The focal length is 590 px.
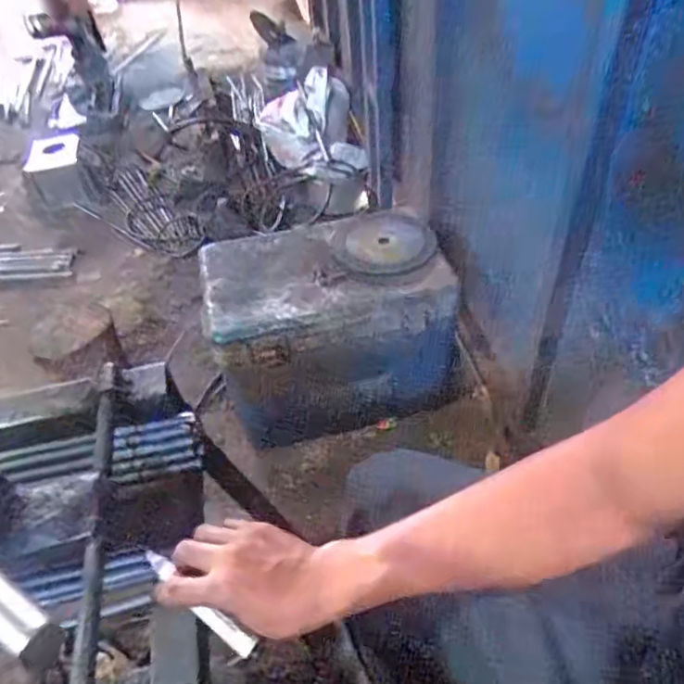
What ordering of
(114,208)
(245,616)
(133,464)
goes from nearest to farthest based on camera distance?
(245,616)
(133,464)
(114,208)

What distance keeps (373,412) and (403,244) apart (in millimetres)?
391

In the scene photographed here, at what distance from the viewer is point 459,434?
1383 millimetres

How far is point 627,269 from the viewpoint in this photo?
702 mm

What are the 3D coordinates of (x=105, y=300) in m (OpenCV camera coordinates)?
(-0.713, -0.124, 1.775)

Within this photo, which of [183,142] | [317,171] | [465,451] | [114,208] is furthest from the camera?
[183,142]

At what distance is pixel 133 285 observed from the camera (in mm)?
1785

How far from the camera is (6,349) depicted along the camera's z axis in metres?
1.665

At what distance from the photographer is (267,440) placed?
141.0 centimetres

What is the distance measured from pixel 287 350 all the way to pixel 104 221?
1186 mm

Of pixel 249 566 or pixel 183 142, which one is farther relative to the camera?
pixel 183 142

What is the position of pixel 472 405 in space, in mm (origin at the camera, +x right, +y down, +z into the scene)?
(295, 144, 1334)

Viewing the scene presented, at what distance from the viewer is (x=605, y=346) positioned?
0.863m

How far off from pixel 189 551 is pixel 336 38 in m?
2.238

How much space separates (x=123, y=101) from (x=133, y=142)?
32.5 cm

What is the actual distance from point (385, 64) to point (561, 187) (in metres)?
0.695

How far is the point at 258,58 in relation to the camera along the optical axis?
103.61 inches

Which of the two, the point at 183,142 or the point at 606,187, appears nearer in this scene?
the point at 606,187

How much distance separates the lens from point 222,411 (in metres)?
1.365

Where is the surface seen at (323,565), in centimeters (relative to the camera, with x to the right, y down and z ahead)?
(-1.5, 17.7, 46.7)

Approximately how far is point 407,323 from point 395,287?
0.073 metres

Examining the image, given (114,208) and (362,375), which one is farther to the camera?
(114,208)

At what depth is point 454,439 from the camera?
4.559 ft
